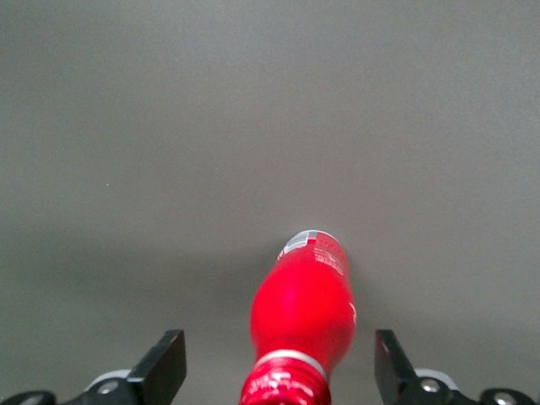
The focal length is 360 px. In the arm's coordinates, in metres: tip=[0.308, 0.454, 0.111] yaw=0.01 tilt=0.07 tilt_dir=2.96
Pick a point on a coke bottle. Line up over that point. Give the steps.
Coke bottle: at (303, 310)
Spot straight below the gripper: (275, 338)
Error right in the image ≈ 0.013 m
Error up in the image ≈ 0.016 m
Image right, in the arm's axes = (cos(yaw), sin(yaw)) = (cos(0.01), sin(0.01)) = (1.000, 0.010)
Image up, in the arm's axes = (-sin(yaw), cos(yaw)) = (-0.010, 1.000)
Move = error right × image right + error up × image up = 0.013 × (1.000, 0.010) + 0.016 × (-0.010, 1.000) = (0.013, 0.016) m
Target = tip + move = (0.308, 0.454) + (0.013, 0.016) = (0.321, 0.470) m
Length of the move = √(0.013² + 0.016²) = 0.021 m
Already lined up (within 0.02 m)? 0.021 ≥ 0.02, so no
